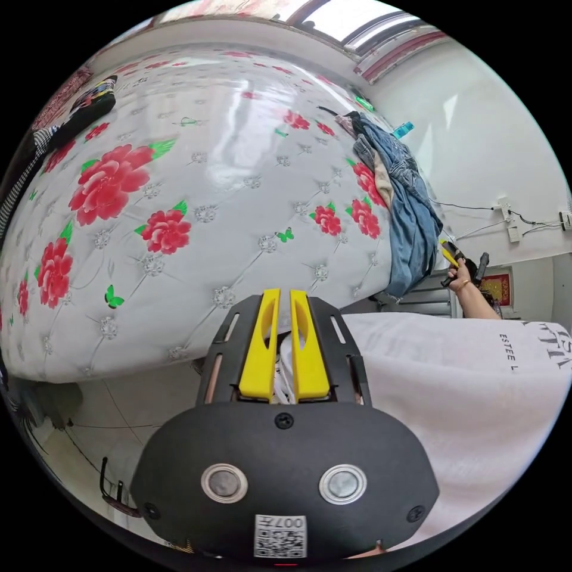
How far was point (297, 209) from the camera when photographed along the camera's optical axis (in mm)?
359

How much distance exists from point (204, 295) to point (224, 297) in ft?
0.110

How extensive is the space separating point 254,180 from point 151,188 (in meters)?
0.216

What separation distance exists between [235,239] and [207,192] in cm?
11.5

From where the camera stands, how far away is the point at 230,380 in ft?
0.206

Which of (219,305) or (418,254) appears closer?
(219,305)

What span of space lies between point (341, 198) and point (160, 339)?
55.2cm

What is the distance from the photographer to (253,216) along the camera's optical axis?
30.8cm

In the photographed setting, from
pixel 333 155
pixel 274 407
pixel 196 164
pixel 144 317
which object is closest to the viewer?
pixel 274 407

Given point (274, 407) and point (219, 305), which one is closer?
point (274, 407)

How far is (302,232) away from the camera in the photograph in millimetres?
358

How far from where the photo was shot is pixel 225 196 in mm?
285

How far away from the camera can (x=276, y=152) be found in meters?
0.355

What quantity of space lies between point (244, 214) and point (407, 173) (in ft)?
2.506

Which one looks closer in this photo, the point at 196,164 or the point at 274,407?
the point at 274,407

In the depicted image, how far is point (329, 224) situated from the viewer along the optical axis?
399 millimetres

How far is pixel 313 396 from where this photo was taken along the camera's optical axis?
61mm

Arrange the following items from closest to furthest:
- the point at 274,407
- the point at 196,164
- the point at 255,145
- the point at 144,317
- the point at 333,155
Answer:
1. the point at 274,407
2. the point at 144,317
3. the point at 196,164
4. the point at 255,145
5. the point at 333,155

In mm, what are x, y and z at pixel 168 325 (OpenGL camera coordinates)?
(-188, -54, -222)

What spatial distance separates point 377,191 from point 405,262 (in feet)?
1.015

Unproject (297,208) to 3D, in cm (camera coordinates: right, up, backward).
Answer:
(2.2, 18.8, -36.0)

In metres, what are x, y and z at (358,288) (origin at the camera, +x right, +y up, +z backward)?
(0.191, 0.005, -0.426)

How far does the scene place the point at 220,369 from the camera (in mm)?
67
